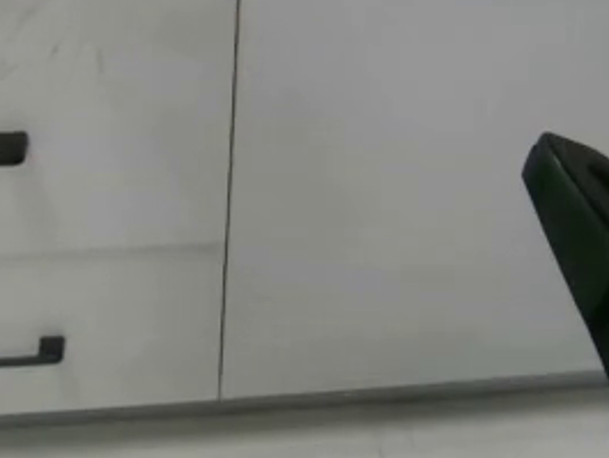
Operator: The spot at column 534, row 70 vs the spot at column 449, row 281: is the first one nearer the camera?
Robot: Yes.
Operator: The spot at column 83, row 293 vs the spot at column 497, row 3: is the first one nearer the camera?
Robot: No.
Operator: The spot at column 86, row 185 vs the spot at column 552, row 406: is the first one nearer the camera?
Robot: Yes.
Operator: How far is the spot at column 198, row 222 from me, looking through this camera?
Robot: Around 0.557 meters.
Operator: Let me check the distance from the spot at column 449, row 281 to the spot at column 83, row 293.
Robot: Around 0.309 meters.
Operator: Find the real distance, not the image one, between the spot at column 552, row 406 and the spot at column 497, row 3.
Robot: Around 0.548 meters.
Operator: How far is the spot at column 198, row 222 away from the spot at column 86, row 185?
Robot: Around 0.090 meters.
